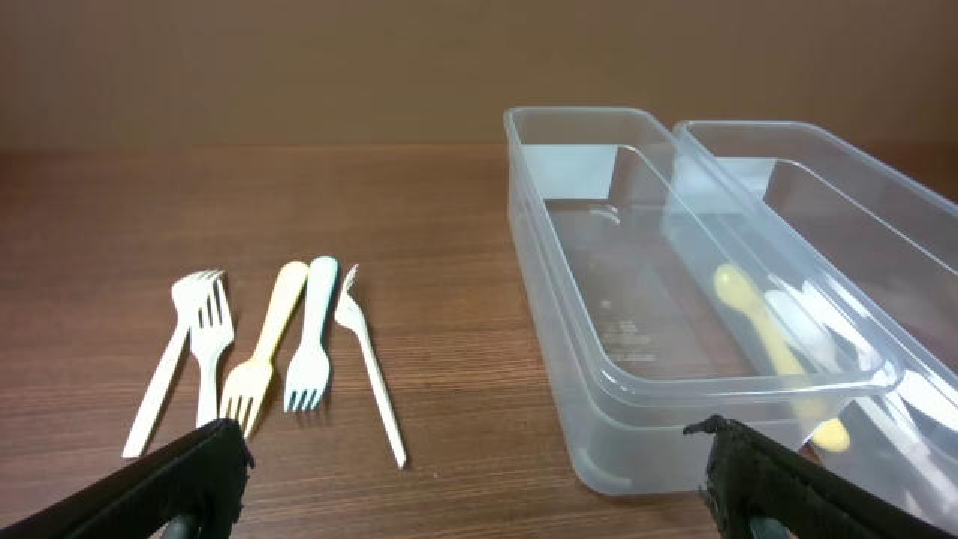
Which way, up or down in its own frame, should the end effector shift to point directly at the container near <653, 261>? down
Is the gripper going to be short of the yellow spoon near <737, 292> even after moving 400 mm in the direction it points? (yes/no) No
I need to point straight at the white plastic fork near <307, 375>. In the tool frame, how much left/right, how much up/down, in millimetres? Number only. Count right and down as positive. (-106, 117)
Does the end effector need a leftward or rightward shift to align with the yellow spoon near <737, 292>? right
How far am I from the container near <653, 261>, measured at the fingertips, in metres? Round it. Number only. 0.36
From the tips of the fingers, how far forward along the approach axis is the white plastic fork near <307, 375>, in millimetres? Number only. 169
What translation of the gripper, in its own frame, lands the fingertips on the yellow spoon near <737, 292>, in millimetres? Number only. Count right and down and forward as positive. (176, 87, 220)
